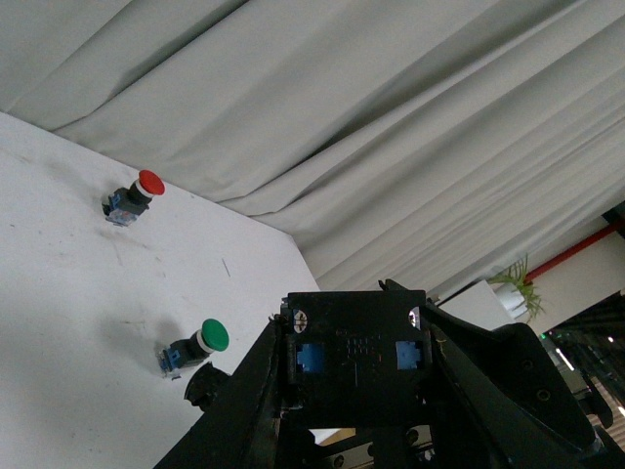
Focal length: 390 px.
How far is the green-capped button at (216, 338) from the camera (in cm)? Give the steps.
True span ≈ 3.6 cm
Edge pixels: (206, 321), (224, 349)
Span in the image = sqrt((224 - 206)^2 + (349 - 321)^2) = 33 px
Distance from the camera = focal length * true span / span in the image = 390 * 3.6 / 33 = 42.5 cm
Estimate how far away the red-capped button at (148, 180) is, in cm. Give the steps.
True span ≈ 3.8 cm
Edge pixels: (140, 171), (162, 194)
Span in the image = sqrt((162 - 140)^2 + (194 - 171)^2) = 32 px
Distance from the camera = focal length * true span / span in the image = 390 * 3.8 / 32 = 46.3 cm
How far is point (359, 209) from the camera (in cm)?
99.4
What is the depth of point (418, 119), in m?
0.777
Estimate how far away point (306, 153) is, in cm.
74.0
